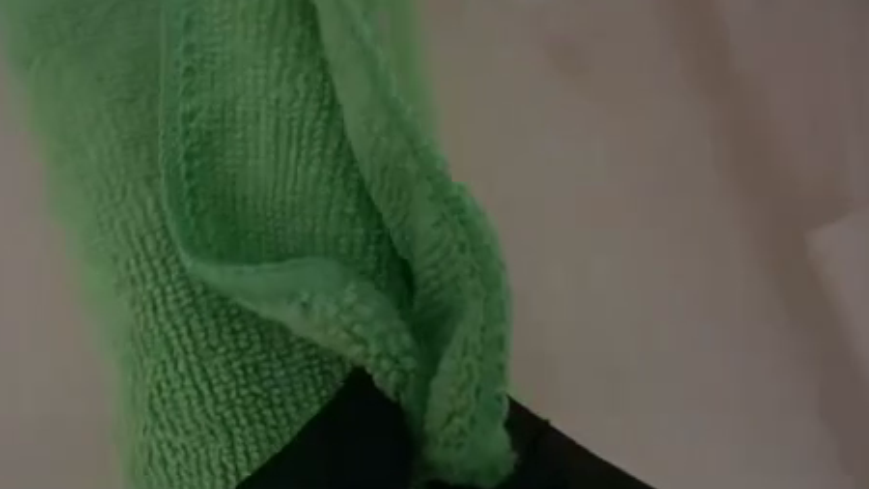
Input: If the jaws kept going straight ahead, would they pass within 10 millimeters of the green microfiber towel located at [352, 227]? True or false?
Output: false
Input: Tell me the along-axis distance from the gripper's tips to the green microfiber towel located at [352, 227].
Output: ~16 millimeters
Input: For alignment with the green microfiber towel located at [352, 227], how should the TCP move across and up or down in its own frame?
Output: left: 12 millimeters and up: 24 millimeters
